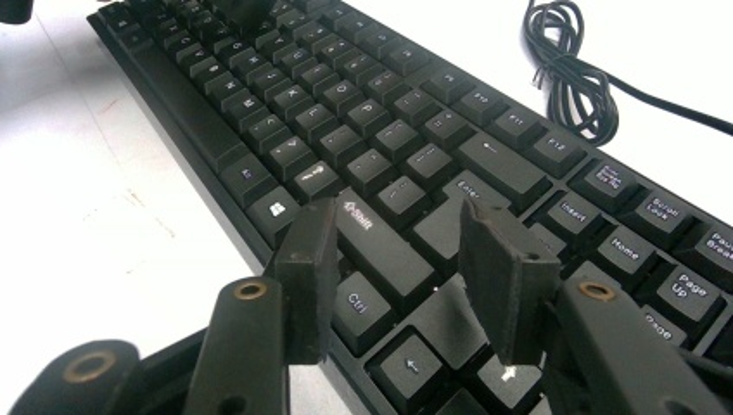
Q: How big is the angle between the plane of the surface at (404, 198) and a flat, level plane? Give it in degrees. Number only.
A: 1
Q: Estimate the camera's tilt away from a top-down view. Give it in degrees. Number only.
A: 35
